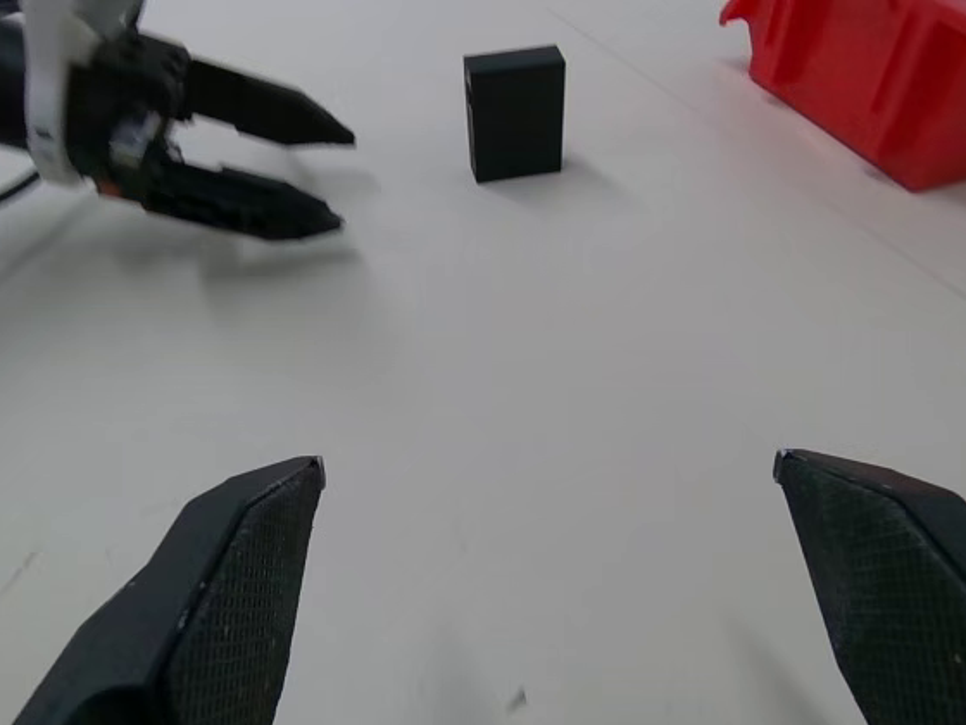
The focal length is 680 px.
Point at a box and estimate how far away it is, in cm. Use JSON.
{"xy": [513, 113], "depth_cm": 31.5}
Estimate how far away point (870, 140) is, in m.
0.333
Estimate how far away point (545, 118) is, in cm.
32.1
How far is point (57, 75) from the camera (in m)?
0.241
